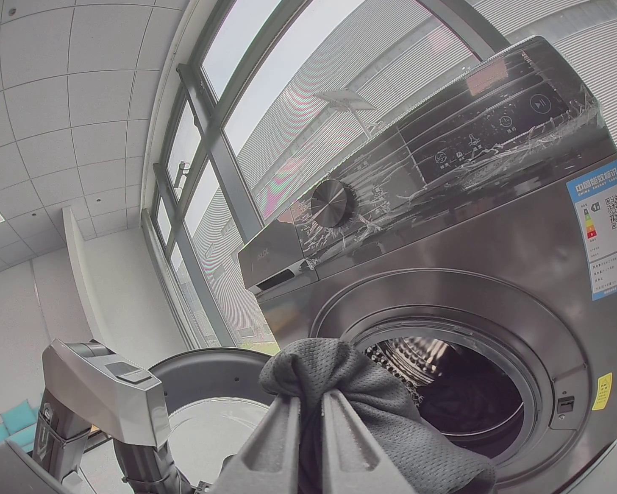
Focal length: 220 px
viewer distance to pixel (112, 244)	122.6 inches
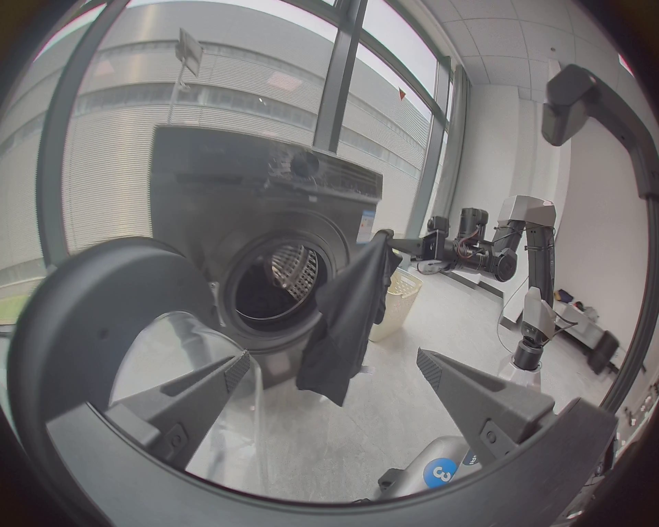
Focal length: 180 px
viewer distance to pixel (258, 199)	13.0 inches
